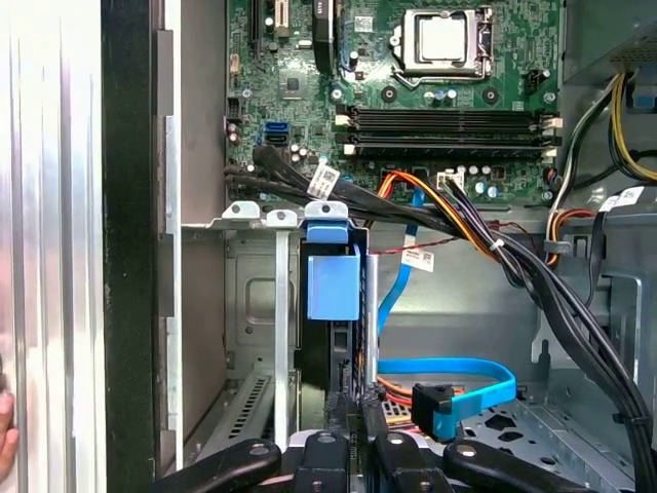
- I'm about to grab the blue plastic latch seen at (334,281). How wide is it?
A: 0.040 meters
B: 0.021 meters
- B
